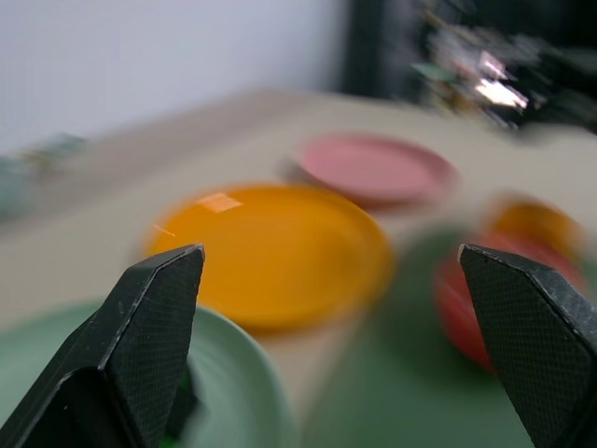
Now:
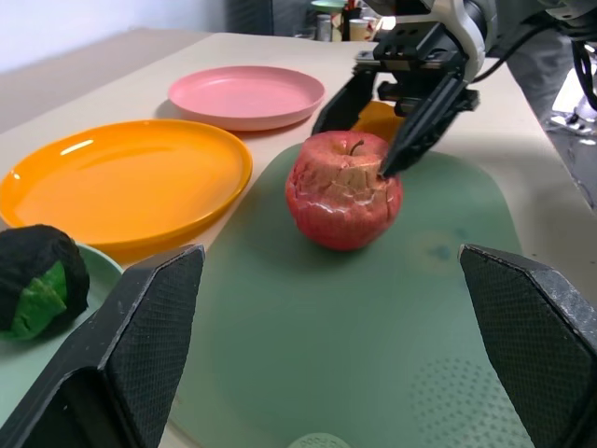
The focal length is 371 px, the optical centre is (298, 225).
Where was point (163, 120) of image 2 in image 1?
[296, 187]
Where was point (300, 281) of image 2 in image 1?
[450, 398]
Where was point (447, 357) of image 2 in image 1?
out of view
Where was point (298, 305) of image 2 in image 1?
[450, 431]
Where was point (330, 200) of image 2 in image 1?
hidden
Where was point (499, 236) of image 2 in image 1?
out of view
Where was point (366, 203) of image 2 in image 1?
hidden
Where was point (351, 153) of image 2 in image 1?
hidden
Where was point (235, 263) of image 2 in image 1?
[375, 361]
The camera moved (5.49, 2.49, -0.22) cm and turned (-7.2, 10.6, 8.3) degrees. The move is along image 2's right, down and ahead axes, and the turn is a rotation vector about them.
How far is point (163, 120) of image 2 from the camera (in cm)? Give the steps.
Same point in image 1: (296, 187)
Lens distortion: small
With the camera's turn undone = (296, 187) rotated by (7.2, -10.6, -8.3) degrees = (217, 144)
Parallax in x = 217 - 163 = 54 px
Pixels from centre = 217 - 298 = -81 px
Depth = (focal length * move right - pixels from centre * move ahead) / parallax = (371 * 5.49 - (-81) * (-0.22)) / 54 = (2036.79 - 17.82) / 54 = 2018.97 / 54 = 37.4 cm
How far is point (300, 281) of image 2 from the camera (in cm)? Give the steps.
Same point in image 1: (450, 398)
Lens distortion: small
With the camera's turn undone = (450, 398) rotated by (7.2, -10.6, -8.3) degrees = (388, 320)
Parallax in x = 388 - 300 = 88 px
Pixels from centre = 388 - 298 = 90 px
Depth = (focal length * move right - pixels from centre * move ahead) / parallax = (371 * 5.49 - 90 * (-0.22)) / 88 = (2036.79 - (-19.8)) / 88 = 2056.59 / 88 = 23.4 cm
